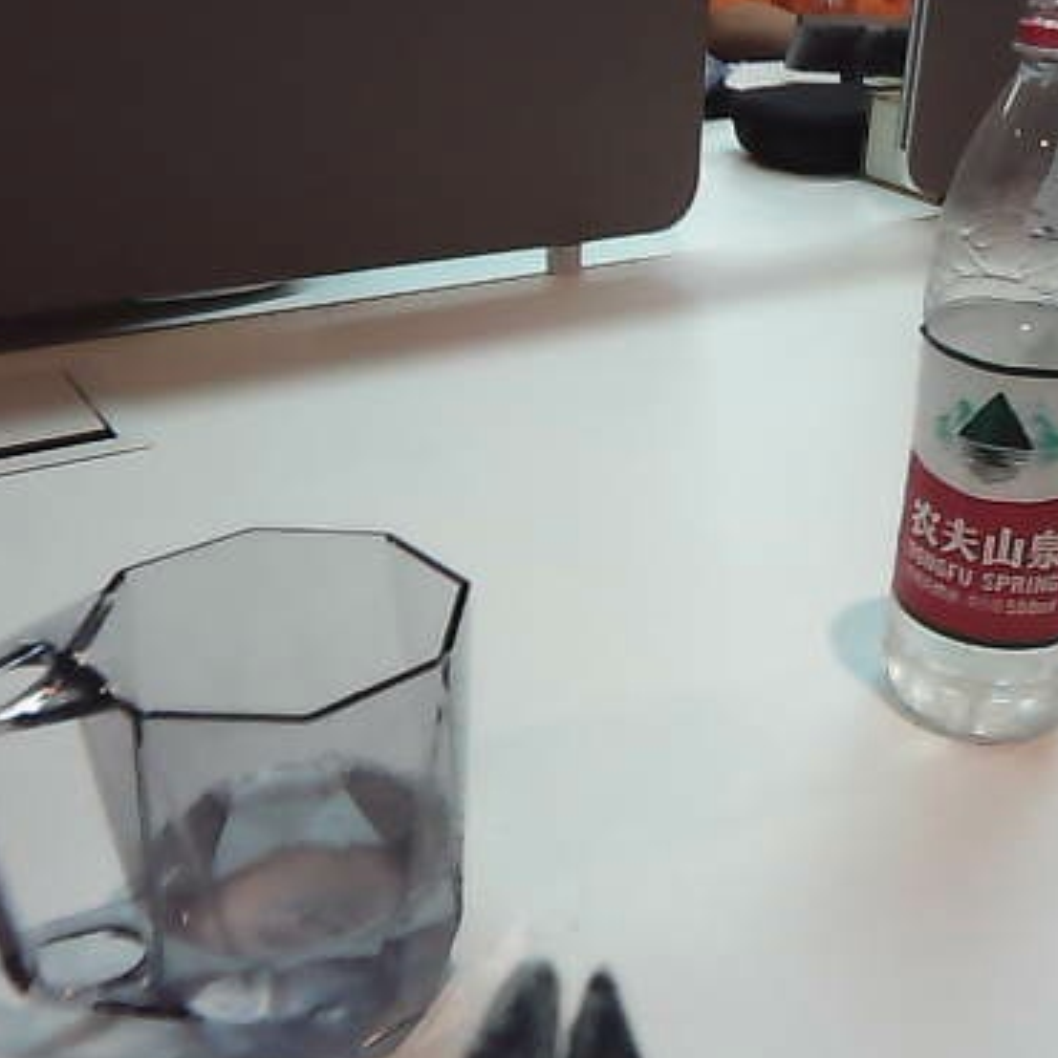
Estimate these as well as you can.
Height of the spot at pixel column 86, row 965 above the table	1.8 centimeters
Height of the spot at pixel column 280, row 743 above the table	9.7 centimeters
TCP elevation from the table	17.2 centimeters
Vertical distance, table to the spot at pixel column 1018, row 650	3.5 centimeters
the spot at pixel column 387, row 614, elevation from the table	8.6 centimeters
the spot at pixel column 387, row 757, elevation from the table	8.6 centimeters
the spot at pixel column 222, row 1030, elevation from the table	1.5 centimeters
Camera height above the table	24.9 centimeters
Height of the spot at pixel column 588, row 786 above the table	0.0 centimeters
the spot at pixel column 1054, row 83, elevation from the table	19.9 centimeters
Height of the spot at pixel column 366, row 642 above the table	7.7 centimeters
